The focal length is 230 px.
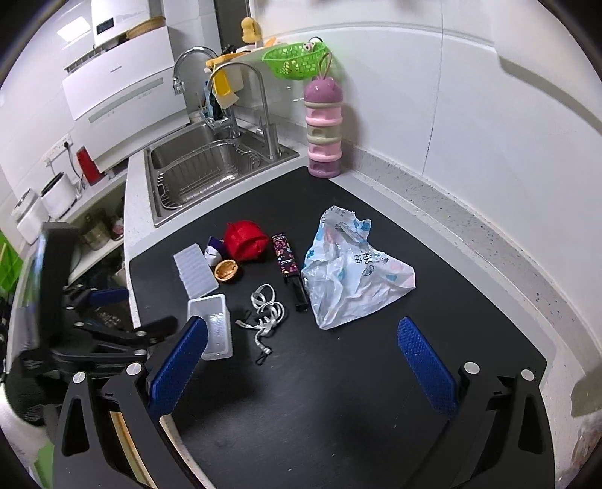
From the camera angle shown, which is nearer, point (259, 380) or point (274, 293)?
point (259, 380)

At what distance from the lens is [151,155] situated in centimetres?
81.9

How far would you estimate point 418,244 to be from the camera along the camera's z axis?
0.351m

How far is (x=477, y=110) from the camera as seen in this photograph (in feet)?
0.681

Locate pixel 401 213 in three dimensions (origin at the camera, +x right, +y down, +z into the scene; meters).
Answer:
(0.181, -0.078, 0.399)

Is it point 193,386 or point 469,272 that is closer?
point 193,386

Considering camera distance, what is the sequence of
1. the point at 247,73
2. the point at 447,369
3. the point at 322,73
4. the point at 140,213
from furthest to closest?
the point at 247,73, the point at 140,213, the point at 322,73, the point at 447,369

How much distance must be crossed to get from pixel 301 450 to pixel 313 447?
0.013 metres

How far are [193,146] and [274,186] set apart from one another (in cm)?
78.9

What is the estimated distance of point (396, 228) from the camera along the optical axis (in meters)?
0.377

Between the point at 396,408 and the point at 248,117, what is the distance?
0.988 meters

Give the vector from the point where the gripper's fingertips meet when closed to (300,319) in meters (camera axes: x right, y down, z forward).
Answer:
(-0.005, 0.046, 0.160)

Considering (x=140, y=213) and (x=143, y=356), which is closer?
(x=143, y=356)

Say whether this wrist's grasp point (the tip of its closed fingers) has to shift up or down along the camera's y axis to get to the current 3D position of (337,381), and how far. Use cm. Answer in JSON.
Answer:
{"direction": "down", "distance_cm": 10.8}

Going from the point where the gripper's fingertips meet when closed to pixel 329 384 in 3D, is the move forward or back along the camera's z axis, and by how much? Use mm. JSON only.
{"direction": "forward", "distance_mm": 104}

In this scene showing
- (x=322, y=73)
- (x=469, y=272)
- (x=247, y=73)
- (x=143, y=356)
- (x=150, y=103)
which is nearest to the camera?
(x=143, y=356)

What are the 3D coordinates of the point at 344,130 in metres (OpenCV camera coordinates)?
(0.092, -0.283, 0.465)

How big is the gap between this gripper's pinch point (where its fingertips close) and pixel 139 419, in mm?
101

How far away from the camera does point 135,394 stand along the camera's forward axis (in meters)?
0.050

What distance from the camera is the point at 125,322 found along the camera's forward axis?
3.538 feet

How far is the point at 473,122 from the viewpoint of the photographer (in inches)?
8.86

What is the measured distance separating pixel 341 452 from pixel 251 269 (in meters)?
0.280

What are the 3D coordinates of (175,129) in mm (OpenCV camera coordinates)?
(-647, -638, 914)

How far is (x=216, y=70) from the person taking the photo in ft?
1.183

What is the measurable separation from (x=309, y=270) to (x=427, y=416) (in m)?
0.245

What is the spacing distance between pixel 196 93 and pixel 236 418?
145.2cm

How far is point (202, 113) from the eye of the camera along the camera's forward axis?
972 mm
